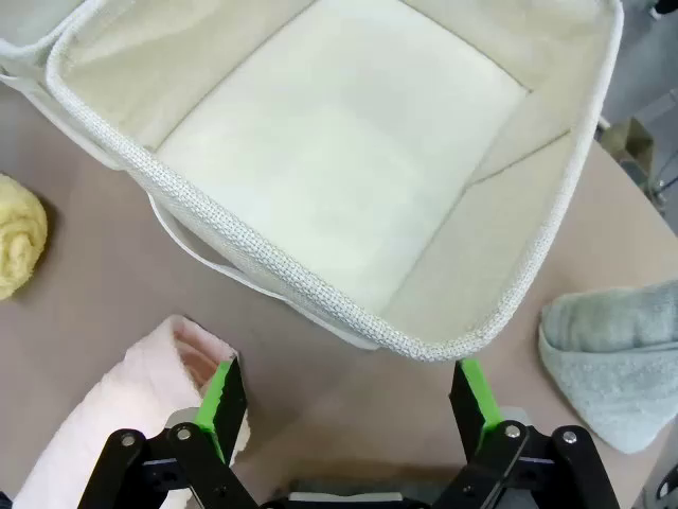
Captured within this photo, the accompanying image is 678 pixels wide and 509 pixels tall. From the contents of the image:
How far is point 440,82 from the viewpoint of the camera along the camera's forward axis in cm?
29.0

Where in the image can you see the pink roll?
[117, 423]

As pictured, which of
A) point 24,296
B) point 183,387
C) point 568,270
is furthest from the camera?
point 568,270

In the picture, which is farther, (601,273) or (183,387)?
(601,273)

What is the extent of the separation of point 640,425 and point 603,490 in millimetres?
238

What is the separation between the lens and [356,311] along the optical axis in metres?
0.115

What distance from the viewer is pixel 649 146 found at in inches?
46.48

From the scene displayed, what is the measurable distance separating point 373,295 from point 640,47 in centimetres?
154.1

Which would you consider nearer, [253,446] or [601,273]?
[253,446]

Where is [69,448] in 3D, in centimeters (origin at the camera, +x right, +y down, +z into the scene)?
(-14.8, 10.2, 15.6)

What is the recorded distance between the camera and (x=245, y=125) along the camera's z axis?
26.5cm

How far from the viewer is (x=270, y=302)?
249mm

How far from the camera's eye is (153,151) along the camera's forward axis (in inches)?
9.82

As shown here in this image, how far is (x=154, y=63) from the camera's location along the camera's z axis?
185 millimetres

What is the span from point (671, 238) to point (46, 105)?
0.616m

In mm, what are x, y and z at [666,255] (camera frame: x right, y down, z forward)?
(353, -8, 307)

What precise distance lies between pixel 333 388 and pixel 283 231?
110mm

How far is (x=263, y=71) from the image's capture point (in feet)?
0.896
